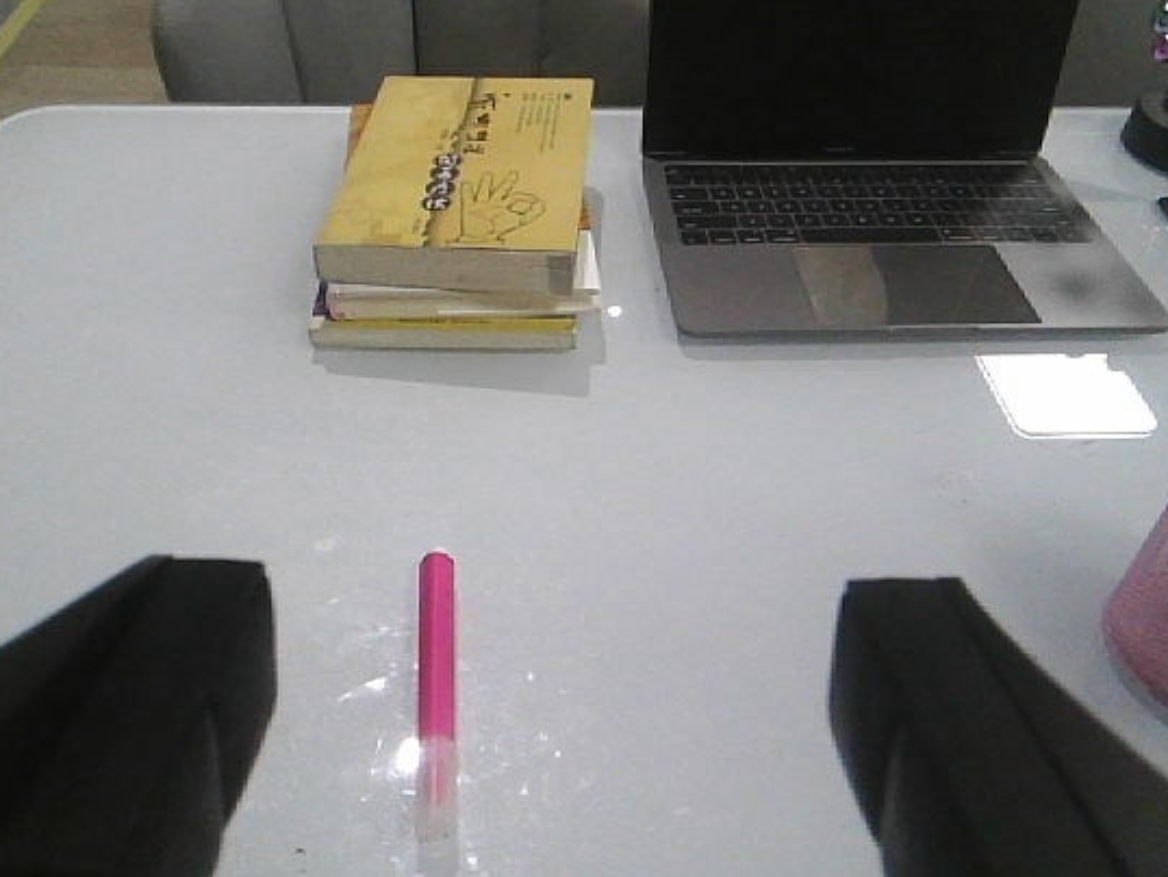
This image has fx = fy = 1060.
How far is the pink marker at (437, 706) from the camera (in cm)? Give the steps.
True span: about 12.4 cm
Opposite edges: (437, 839), (439, 552)
Span in pixels = sqrt((439 - 437)^2 + (839 - 552)^2) = 287 px
Distance = focal length * true span / span in pixels = 1060 * 12.4 / 287 = 45.8 cm
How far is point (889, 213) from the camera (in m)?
0.730
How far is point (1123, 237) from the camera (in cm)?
74.0
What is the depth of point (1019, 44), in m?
0.758
